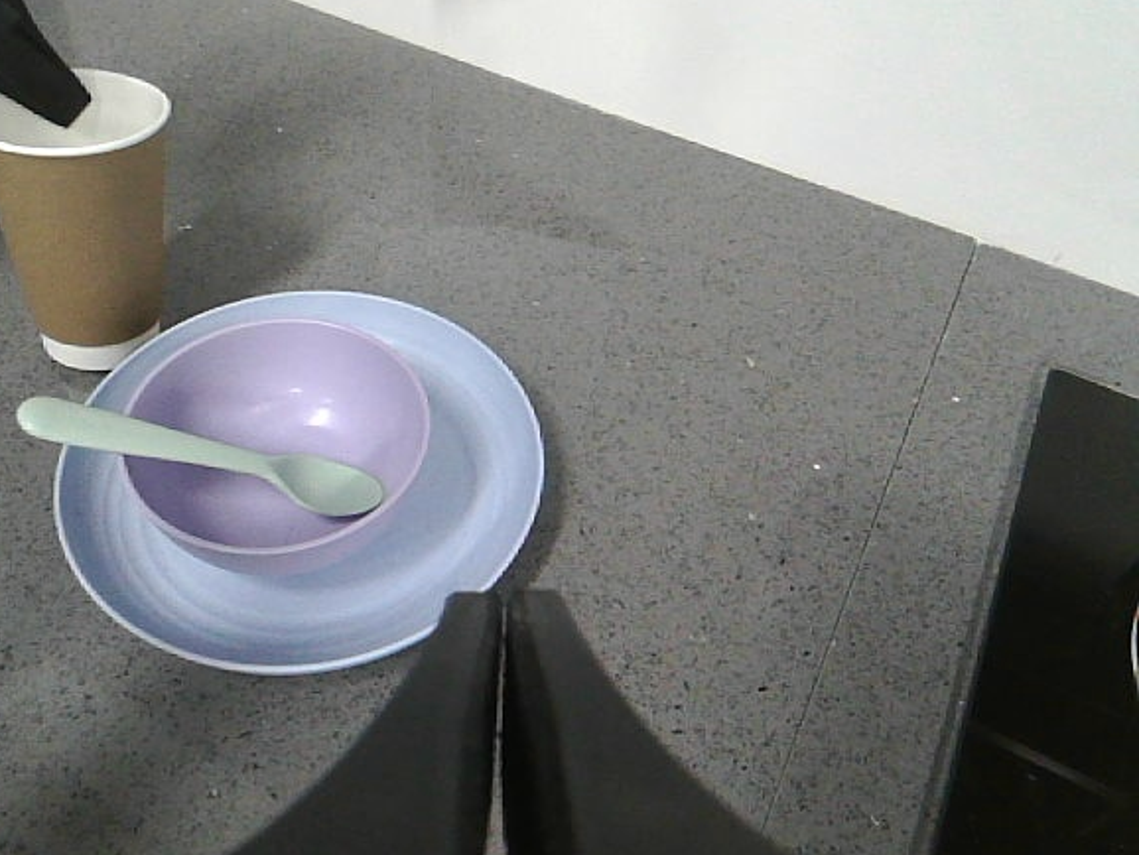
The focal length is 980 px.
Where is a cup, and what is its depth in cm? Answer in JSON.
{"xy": [77, 192], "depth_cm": 43.2}
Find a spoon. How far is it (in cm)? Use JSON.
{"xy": [326, 487], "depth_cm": 44.8}
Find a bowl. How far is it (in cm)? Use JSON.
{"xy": [282, 385], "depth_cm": 47.9}
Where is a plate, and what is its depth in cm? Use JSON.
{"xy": [458, 528], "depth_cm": 45.4}
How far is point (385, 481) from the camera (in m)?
0.454
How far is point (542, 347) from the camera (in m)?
0.548
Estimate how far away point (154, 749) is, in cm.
38.5
